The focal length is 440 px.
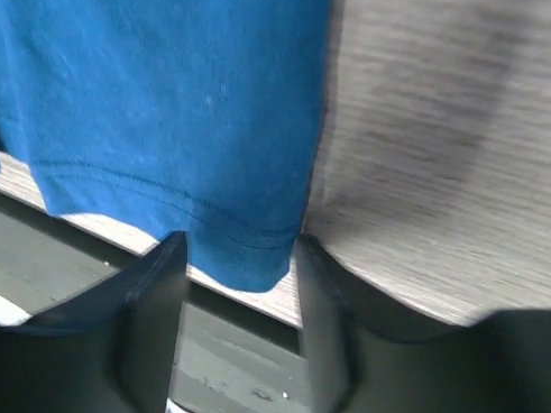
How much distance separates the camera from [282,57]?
0.114 metres

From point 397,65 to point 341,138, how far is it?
0.026 meters

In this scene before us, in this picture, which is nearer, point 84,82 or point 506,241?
point 506,241

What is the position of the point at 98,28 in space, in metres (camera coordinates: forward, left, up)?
(0.135, 0.057, 0.057)

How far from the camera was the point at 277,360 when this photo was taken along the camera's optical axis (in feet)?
0.662

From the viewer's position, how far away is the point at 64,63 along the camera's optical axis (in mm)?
151

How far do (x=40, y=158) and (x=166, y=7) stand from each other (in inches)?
3.65

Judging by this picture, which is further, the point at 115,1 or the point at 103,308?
the point at 115,1

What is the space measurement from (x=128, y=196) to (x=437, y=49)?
0.123 metres

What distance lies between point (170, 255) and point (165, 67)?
0.191 feet

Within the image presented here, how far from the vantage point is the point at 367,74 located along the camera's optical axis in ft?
0.364

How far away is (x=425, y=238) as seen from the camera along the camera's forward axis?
0.132 metres

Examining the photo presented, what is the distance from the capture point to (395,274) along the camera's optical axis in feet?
0.474

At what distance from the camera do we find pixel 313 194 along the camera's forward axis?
14.1 centimetres

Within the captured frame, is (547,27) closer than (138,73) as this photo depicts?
Yes

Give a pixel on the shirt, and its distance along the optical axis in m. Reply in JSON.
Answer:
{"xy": [145, 56], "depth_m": 0.133}

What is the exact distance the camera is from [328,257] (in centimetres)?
12.1

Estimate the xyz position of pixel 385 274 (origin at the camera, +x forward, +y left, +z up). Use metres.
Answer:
(0.146, -0.036, -0.022)
